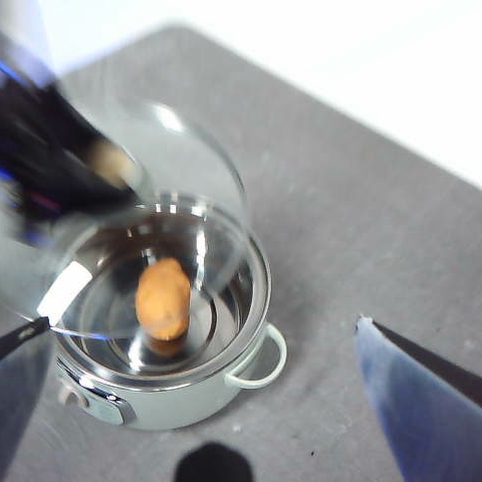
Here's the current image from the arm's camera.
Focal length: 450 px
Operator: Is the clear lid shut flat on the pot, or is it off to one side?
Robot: The clear lid is not shut flat; it is tilted and off to one side of the pot.
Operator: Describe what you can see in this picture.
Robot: A pale pot with a shiny metal interior sits on a grey surface with an orange-brown lumpy object inside, while a dark gripper holds a clear lid over part of it.
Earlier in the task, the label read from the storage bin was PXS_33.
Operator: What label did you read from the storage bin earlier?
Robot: It was PXS_33.
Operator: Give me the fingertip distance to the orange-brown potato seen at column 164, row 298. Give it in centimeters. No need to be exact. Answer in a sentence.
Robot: Right now, the orange-brown potato seen at column 164, row 298 is 36 cm from the gripper tips.
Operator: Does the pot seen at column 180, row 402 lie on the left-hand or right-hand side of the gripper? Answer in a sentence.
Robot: Relative to my fingers, the pot seen at column 180, row 402 is on my left.
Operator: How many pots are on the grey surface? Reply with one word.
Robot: One
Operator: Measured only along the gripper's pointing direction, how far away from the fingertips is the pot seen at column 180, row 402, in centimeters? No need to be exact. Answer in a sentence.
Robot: Projected onto the approach axis, the distance from the fingertips to the pot seen at column 180, row 402 comes to 23 cm.
